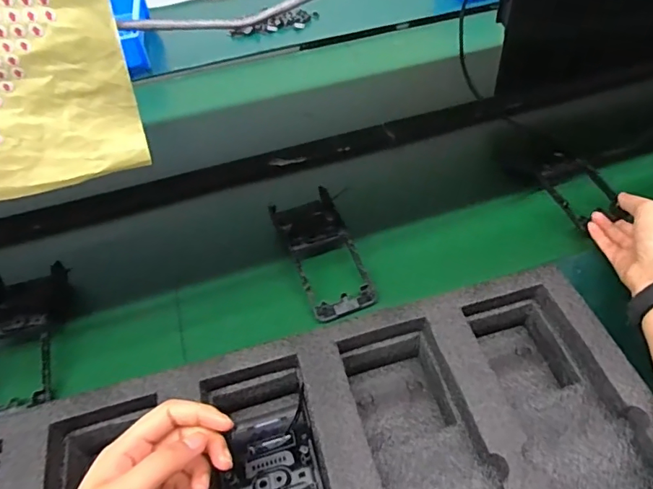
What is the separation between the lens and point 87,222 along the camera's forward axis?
0.692 meters

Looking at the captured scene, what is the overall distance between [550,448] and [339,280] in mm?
280

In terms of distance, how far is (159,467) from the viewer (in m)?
0.303

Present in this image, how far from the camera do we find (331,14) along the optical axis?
1.061m

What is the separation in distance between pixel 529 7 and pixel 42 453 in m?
0.949

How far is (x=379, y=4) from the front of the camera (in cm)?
107.9

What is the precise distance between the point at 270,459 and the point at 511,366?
237 millimetres

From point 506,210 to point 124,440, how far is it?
48.3cm

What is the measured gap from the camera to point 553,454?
36.5cm

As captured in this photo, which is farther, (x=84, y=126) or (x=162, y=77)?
(x=162, y=77)

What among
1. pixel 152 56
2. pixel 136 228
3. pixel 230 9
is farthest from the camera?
pixel 230 9

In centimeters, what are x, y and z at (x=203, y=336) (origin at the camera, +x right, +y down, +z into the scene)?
(-13.4, 10.1, 54.3)

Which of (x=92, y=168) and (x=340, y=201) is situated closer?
(x=92, y=168)

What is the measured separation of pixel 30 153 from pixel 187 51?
968mm

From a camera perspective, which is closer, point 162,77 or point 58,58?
point 58,58

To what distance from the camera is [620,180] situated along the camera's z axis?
1.969 ft

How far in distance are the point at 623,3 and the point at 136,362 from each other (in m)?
0.939

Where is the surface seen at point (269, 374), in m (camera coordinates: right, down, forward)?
(-0.049, 0.114, 0.428)

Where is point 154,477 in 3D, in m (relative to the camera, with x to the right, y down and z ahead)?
(-0.103, 0.140, 0.298)

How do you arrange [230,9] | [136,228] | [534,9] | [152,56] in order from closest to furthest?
[136,228] → [534,9] → [152,56] → [230,9]

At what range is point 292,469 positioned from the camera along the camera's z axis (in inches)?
14.79

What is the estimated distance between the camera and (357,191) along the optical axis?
71.6 cm

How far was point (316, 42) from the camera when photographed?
3.186ft
